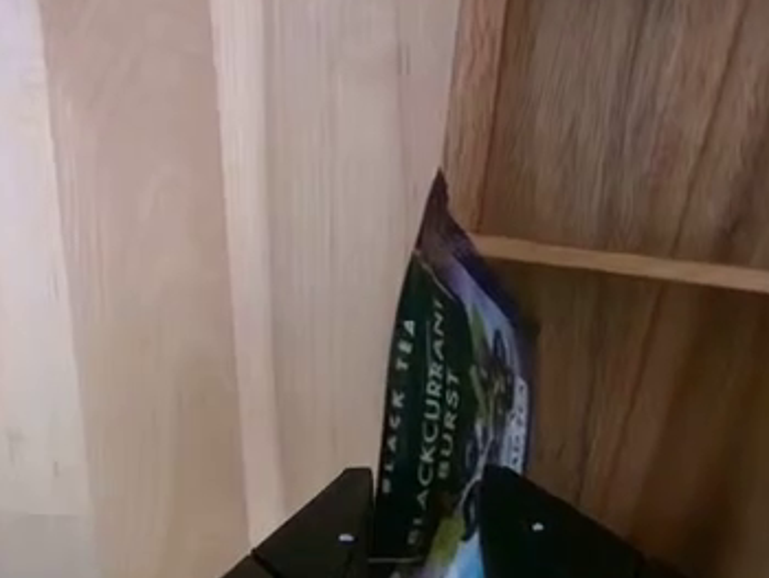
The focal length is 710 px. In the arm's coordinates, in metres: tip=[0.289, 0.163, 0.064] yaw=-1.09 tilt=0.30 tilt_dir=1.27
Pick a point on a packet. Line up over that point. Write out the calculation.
Packet: pixel (460, 346)
Going straight down, the gripper lands at: (432, 496)
Offset right in the picture ≈ 0.004 m
Offset up in the picture ≈ 0.024 m
Picture right, in the arm's axes = (cos(yaw), sin(yaw)) = (cos(-1.09), sin(-1.09)) = (0.462, -0.887)
Picture up, in the arm's axes = (-sin(yaw), cos(yaw)) = (0.887, 0.462)
Move = offset right × picture right + offset up × picture up = 0.004 × (0.462, -0.887) + 0.024 × (0.887, 0.462) = (0.023, 0.008) m
New position = tip + move = (0.289, 0.163) + (0.023, 0.008) = (0.312, 0.171) m
Distance to move = √(0.023² + 0.008²) = 0.024 m
Already lined up (within 0.02 m)? 0.024 ≥ 0.02, so no
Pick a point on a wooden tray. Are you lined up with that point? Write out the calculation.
Wooden tray: pixel (699, 113)
Going straight down, the gripper lands at: (432, 496)
Offset right in the picture ≈ 0.049 m
Offset up in the picture ≈ 0.069 m
Picture right, in the arm's axes = (cos(yaw), sin(yaw)) = (cos(-1.09), sin(-1.09)) = (0.462, -0.887)
Picture up, in the arm's axes = (-sin(yaw), cos(yaw)) = (0.887, 0.462)
Move = offset right × picture right + offset up × picture up = 0.049 × (0.462, -0.887) + 0.069 × (0.887, 0.462) = (0.084, -0.012) m
New position = tip + move = (0.289, 0.163) + (0.084, -0.012) = (0.373, 0.151) m
Distance to move = √(0.084² + (-0.012)²) = 0.085 m
Lined up (within 0.02 m)? 0.085 ≥ 0.02, so no
